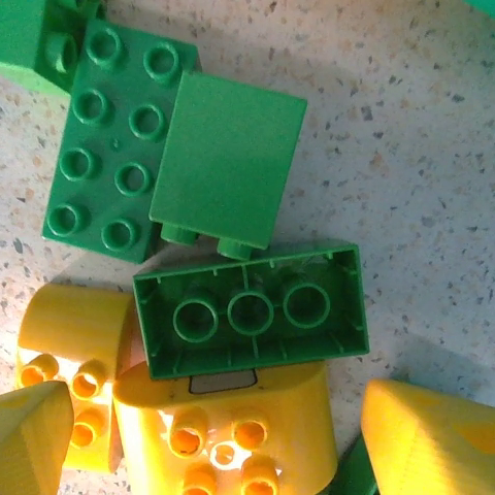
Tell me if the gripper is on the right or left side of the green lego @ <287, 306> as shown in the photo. Left.
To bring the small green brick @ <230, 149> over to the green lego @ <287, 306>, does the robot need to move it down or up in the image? Down.
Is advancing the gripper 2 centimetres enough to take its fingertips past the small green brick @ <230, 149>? No.
